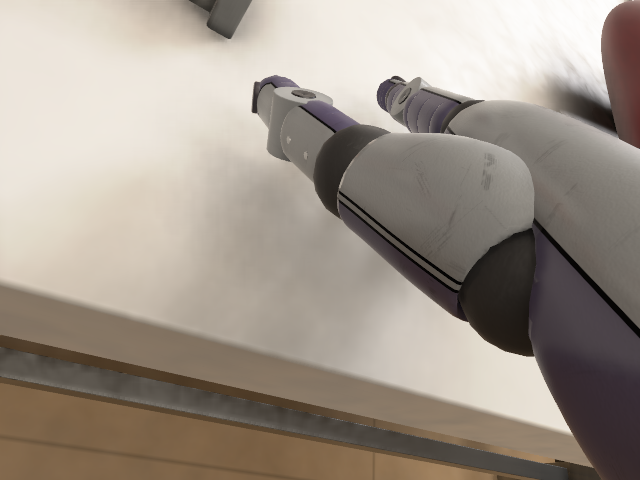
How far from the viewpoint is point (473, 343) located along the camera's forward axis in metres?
0.215

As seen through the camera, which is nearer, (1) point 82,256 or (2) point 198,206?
(1) point 82,256

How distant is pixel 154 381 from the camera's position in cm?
74.5

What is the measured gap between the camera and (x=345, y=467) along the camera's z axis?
110.6 cm

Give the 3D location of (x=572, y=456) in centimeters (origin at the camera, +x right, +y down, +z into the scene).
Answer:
(14.7, 12.6, 27.4)

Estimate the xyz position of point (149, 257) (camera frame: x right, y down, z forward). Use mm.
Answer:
(-53, 5, 148)

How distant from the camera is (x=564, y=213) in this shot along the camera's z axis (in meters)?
0.072

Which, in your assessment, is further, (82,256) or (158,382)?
(158,382)

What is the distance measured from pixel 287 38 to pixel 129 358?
16.5 centimetres

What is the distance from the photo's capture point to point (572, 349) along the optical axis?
62 mm

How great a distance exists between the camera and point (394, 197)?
0.094m

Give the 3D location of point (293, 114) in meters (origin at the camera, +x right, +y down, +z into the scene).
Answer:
(-0.008, -0.036, 0.134)

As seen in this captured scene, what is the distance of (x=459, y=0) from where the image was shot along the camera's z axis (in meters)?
0.382

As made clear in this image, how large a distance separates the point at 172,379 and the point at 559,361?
100.9 centimetres

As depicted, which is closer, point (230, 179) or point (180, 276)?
point (180, 276)

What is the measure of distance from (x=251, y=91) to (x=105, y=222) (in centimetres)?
9.1

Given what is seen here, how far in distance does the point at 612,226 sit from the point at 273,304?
0.388 feet

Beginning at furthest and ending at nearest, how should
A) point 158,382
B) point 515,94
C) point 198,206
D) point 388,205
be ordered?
point 158,382 → point 515,94 → point 198,206 → point 388,205

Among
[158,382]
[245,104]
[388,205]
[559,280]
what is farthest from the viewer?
[158,382]

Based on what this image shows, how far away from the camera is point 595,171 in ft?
0.247

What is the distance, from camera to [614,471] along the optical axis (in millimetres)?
58

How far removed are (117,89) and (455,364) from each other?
17.2 cm
